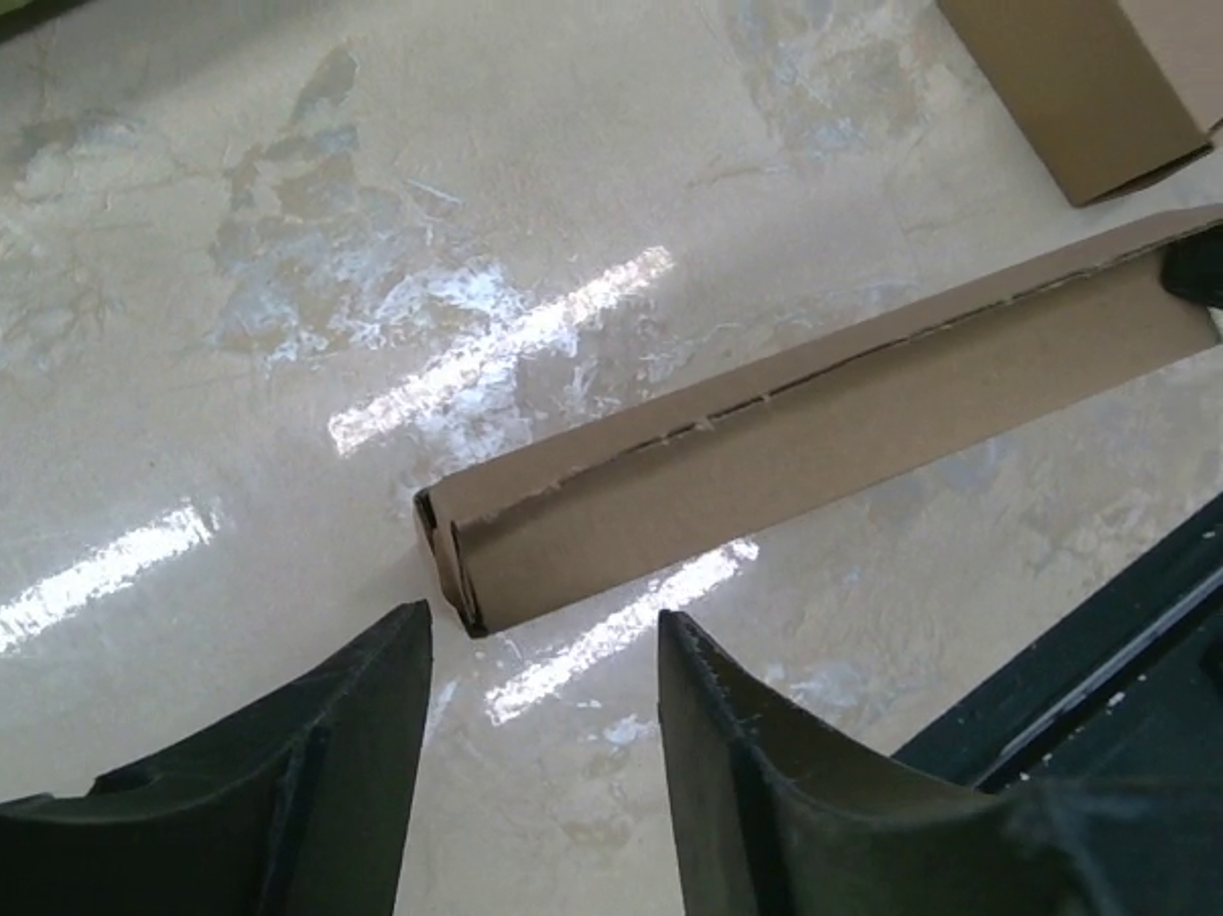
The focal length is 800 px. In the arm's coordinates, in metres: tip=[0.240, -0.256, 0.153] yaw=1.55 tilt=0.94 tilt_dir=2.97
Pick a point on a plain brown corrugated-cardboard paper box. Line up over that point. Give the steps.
Plain brown corrugated-cardboard paper box: at (642, 488)
Going straight down, the gripper lands at: (535, 621)
Offset right in the picture ≈ 0.020 m
Offset up in the picture ≈ 0.026 m
Picture right, in the arm's axes = (cos(yaw), sin(yaw)) = (cos(1.55), sin(1.55)) = (0.021, 1.000)
Picture up, in the arm's axes = (-sin(yaw), cos(yaw)) = (-1.000, 0.021)
Move = offset right × picture right + offset up × picture up = 0.020 × (0.021, 1.000) + 0.026 × (-1.000, 0.021) = (-0.026, 0.021) m
Goal = tip + move = (0.240, -0.256) + (-0.026, 0.021) = (0.214, -0.235) m
Distance to move = √((-0.026)² + 0.021²) = 0.033 m
Already lined up (within 0.02 m)? 0.033 ≥ 0.02, so no
